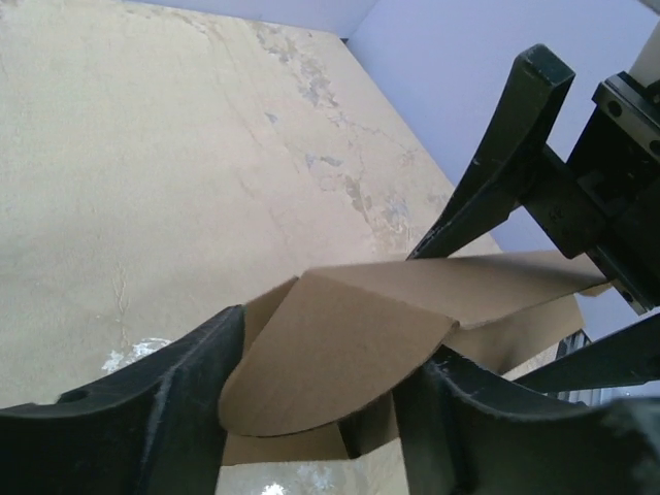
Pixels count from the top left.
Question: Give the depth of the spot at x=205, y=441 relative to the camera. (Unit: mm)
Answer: about 103 millimeters

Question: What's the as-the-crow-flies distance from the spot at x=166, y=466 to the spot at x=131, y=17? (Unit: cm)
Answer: about 50.1 centimeters

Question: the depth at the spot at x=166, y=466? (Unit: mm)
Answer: about 79 millimeters

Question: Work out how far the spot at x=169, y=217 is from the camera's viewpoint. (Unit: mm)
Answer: about 337 millimeters

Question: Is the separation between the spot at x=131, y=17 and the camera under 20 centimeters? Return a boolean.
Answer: false

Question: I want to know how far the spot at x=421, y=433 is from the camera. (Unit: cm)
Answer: about 9.4 centimeters

